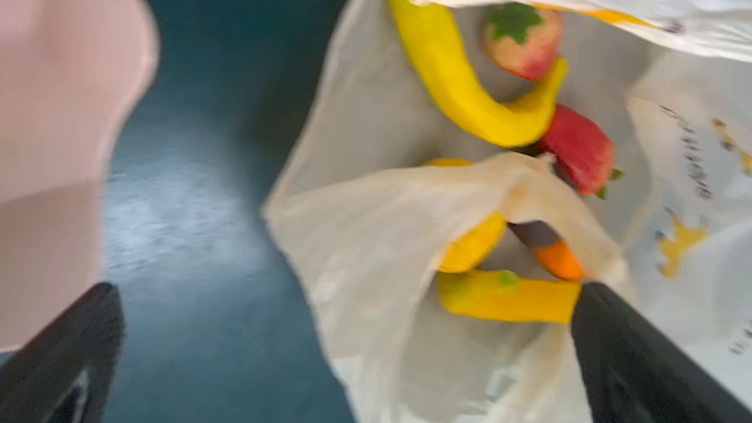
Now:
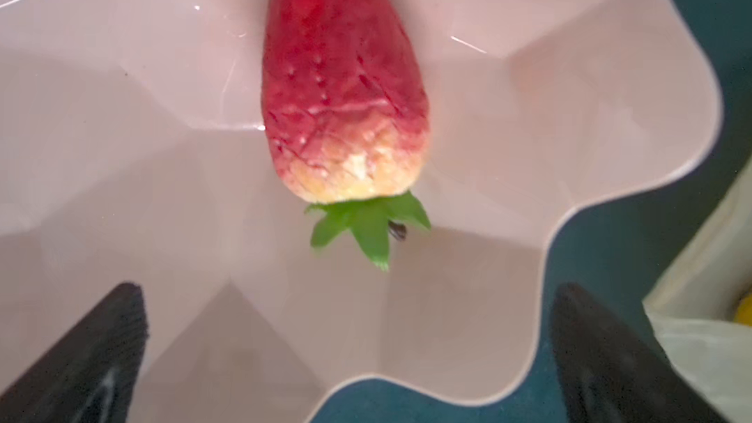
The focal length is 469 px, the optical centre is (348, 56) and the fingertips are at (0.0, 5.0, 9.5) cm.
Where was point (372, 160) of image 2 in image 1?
out of view
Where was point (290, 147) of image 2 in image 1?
out of view
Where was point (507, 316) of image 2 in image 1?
[73, 246]
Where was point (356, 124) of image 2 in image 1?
out of view
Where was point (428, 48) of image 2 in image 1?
out of view
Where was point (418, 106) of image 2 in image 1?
out of view
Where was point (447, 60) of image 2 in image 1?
out of view
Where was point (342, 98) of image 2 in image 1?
out of view
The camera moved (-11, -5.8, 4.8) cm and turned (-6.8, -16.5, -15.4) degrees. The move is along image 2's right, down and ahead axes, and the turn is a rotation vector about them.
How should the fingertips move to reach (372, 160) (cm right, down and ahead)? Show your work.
Same point in image 1: out of view, so can't triangulate
Estimated depth ≈ 13.3 cm
Right of the camera ≈ 0.7 cm
Down from the camera ≈ 2.8 cm
Offset = (right, down, depth) − fingertips = (0.7, 2.8, 13.3) − (0.0, 5.0, 9.5) = (0.7, -2.2, 3.8) cm
If I closed now, would that point be between the fingertips? no
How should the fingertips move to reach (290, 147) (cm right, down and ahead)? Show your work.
Same point in image 1: out of view, so can't triangulate
Estimated depth ≈ 13.6 cm
Right of the camera = (x − centre x) × depth ÷ focal length = (290 − 348) × 13.6 ÷ 469 = -1.7 cm
Down from the camera = (y − centre y) × depth ÷ focal length = (147 − 56) × 13.6 ÷ 469 = 2.6 cm
Offset = (right, down, depth) − fingertips = (-1.7, 2.6, 13.6) − (0.0, 5.0, 9.5) = (-1.7, -2.4, 4.1) cm
If I closed now, would that point be between the fingertips? no
